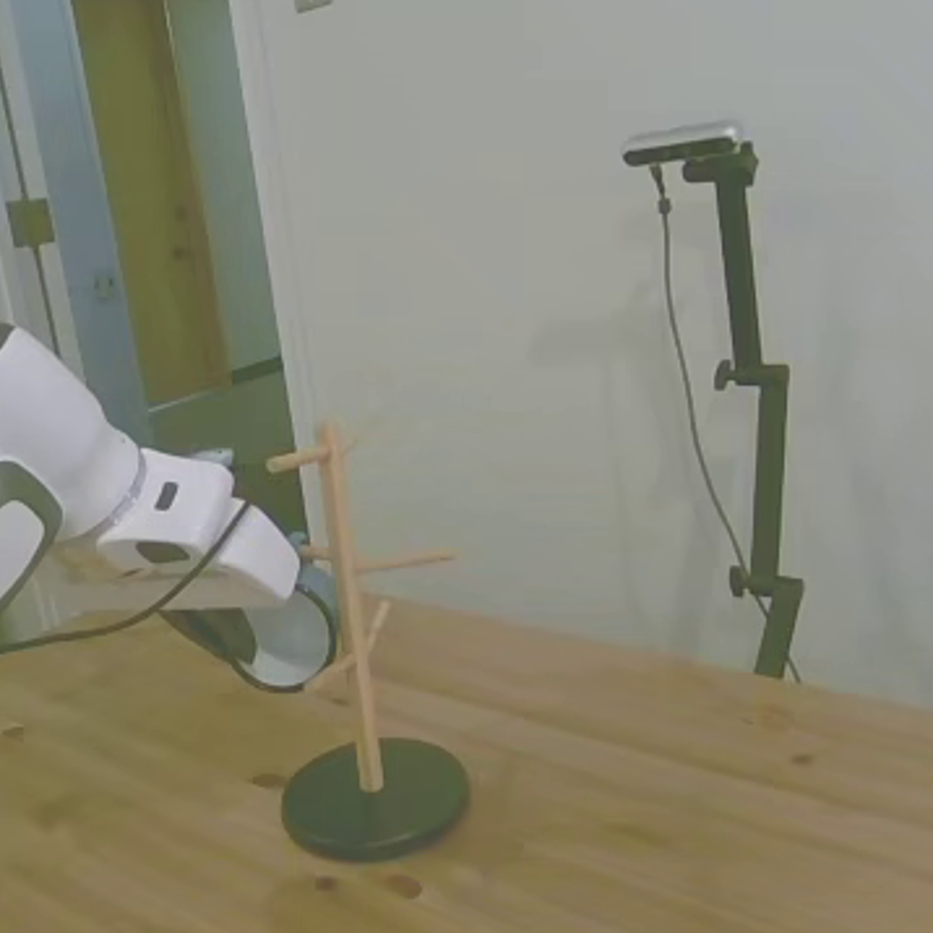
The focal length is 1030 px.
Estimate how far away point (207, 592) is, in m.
0.702
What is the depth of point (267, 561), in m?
0.670
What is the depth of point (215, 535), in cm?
64.3
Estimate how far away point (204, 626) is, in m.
0.761
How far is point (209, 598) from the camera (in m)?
0.707
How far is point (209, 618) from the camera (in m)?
0.749
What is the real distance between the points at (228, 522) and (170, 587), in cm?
8.4
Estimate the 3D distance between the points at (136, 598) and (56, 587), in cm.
6.5
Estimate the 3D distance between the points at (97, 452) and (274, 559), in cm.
13.7
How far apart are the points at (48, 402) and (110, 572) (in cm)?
13.0
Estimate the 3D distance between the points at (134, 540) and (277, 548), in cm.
9.7
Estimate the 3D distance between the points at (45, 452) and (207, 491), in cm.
10.5
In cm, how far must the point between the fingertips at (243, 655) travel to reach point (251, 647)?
1.4
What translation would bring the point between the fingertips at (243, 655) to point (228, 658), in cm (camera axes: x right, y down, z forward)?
-1.1, -0.1, -1.4
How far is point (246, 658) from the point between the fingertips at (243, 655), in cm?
1.9
